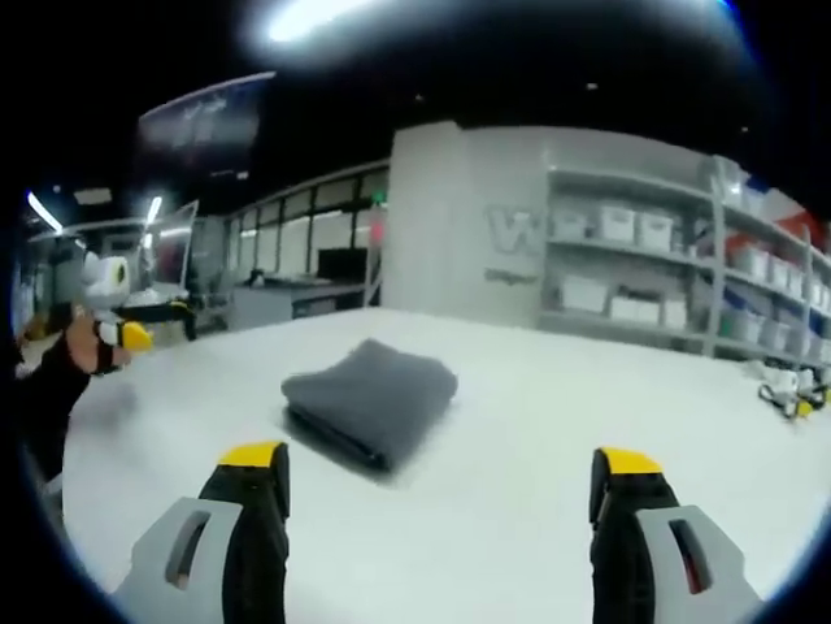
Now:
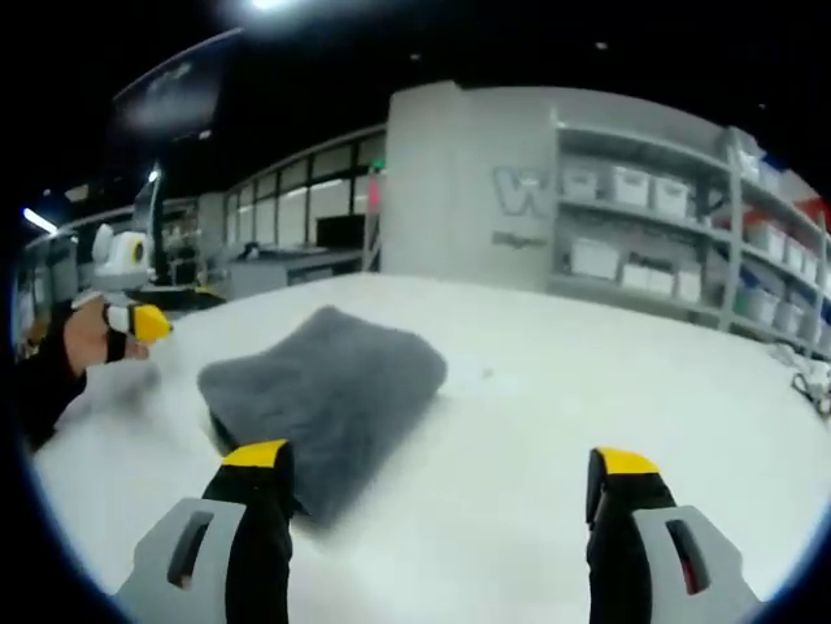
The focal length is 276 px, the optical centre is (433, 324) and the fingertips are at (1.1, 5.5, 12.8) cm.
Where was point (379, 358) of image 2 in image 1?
[408, 377]
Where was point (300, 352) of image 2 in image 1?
[351, 373]
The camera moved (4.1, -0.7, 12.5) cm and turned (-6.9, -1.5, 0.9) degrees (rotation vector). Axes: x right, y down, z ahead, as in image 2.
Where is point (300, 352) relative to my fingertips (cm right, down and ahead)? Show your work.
In image 1: (351, 373)
Lens distortion: too large to triangulate
Depth by eye ≈ 21.4 cm
Right of the camera ≈ -11.3 cm
Down from the camera ≈ 2.4 cm
Offset = (right, down, depth) − fingertips = (-11.3, 2.4, 21.4) − (1.1, 5.5, 12.8) = (-12.4, -3.1, 8.6) cm
Would the fingertips close on that exact spot? no
